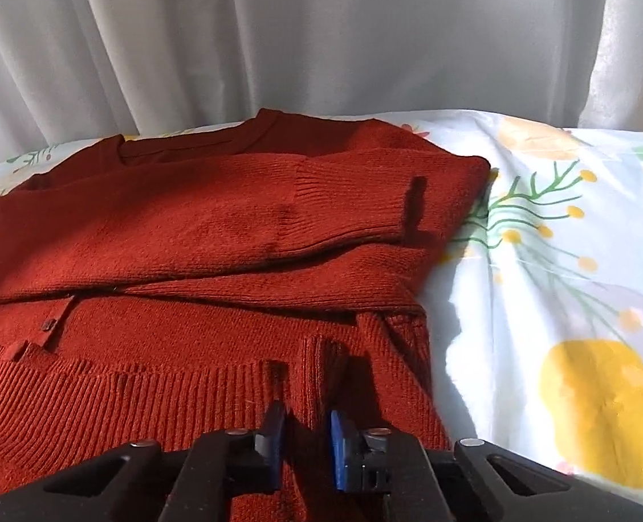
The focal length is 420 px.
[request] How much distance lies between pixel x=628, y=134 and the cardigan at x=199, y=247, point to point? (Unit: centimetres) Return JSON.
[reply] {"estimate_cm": 36.4}
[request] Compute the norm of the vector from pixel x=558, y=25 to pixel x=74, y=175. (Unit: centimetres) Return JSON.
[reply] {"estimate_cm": 49.6}
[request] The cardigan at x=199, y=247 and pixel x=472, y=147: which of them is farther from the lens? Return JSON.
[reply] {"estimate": "pixel x=472, y=147"}
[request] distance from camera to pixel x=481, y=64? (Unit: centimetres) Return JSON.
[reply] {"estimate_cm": 36.3}
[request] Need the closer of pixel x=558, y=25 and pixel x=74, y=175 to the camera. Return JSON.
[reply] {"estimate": "pixel x=558, y=25"}
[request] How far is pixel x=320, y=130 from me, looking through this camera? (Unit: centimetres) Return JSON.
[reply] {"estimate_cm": 34.2}
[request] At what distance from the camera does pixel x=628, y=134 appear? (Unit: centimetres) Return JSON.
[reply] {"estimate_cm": 29.0}
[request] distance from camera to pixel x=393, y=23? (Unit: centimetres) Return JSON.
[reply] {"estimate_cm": 35.7}
